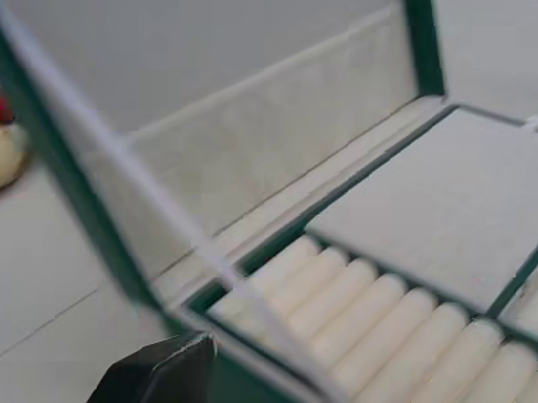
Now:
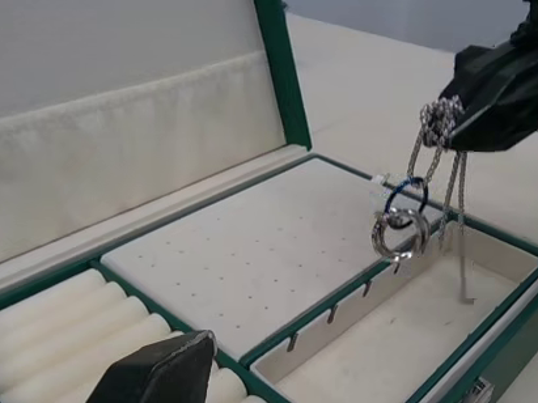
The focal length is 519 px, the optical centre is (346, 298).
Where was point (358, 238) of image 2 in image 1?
out of view
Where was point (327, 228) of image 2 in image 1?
[504, 178]
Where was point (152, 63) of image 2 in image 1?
[319, 24]
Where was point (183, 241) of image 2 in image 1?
[377, 202]
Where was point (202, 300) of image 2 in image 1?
[424, 257]
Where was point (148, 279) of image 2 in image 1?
[364, 241]
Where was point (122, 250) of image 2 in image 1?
[325, 215]
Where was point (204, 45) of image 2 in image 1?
[358, 0]
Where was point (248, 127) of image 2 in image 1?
[391, 81]
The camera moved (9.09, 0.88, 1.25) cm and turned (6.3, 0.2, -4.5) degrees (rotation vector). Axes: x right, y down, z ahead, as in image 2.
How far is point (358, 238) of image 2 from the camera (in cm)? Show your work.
Same point in image 1: out of view, so can't triangulate
Depth ≈ 24.5 cm
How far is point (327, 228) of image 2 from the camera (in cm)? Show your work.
Same point in image 1: (504, 178)
Lens distortion: small
With the camera's turn undone = (504, 178) rotated by (-6.3, -0.2, 4.5) degrees = (506, 249)
Disparity in x = 506 - 327 = 179 px
Pixels from centre = 506 - 346 = 160 px
Depth = (focal length × move right - pixels from centre × move ahead) / disparity = (519 × 9.09 - 160 × 1.25) / 179 = (4717.71 - 200) / 179 = 4517.71 / 179 = 25.2 cm
